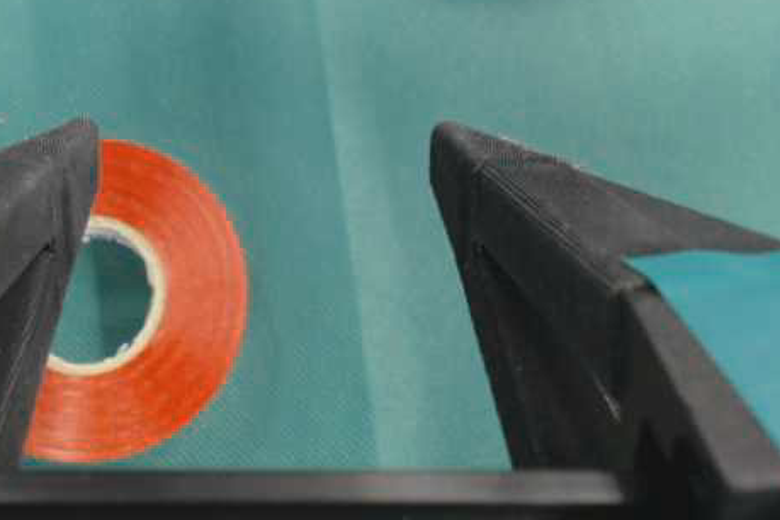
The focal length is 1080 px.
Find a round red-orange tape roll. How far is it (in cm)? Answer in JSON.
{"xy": [107, 410], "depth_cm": 24.3}
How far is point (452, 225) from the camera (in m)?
0.15
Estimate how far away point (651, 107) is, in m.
0.29
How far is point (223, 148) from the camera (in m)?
0.28
